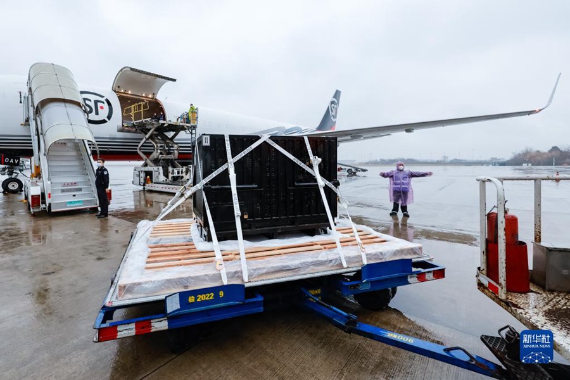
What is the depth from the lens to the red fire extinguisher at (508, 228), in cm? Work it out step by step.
Edges: (507, 213), (507, 244)
True size across the line of sight ≈ 24.0 cm
Size in the image = 244 − 213 = 31 px
Focal length ≈ 300 px
Distance from the camera = focal length × true size ÷ size in the image = 300 × 24.0 ÷ 31 = 232.3 cm
